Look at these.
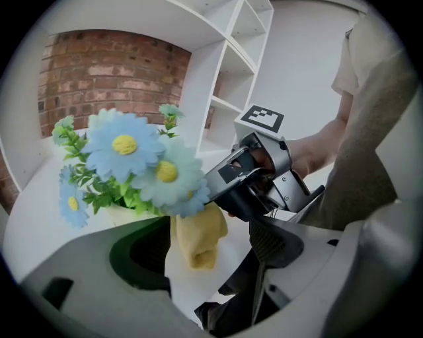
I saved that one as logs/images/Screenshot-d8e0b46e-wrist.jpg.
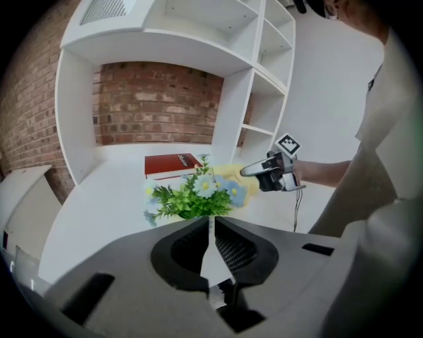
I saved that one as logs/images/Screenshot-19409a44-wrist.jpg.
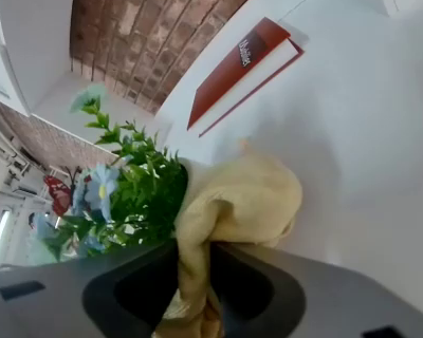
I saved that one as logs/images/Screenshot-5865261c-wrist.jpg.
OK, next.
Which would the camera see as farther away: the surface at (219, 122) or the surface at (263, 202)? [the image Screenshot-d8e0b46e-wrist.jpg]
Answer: surface at (219, 122)
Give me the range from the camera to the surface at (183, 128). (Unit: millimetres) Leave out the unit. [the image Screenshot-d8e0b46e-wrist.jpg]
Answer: 492
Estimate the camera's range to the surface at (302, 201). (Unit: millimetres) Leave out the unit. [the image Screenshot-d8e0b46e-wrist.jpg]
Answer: 108
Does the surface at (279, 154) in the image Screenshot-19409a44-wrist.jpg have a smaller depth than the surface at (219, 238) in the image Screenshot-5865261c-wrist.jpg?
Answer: no
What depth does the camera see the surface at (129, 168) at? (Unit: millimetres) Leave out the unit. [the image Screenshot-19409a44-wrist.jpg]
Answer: 394
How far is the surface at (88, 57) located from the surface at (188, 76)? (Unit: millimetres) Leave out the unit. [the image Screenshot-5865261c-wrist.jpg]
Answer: 468
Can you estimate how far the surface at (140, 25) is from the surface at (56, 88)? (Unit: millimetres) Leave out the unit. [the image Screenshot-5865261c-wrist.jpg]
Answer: 399
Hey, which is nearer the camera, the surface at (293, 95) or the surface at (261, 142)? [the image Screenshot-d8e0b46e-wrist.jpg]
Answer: surface at (261, 142)
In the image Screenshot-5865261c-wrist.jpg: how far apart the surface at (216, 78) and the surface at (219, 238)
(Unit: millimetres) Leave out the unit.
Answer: 332
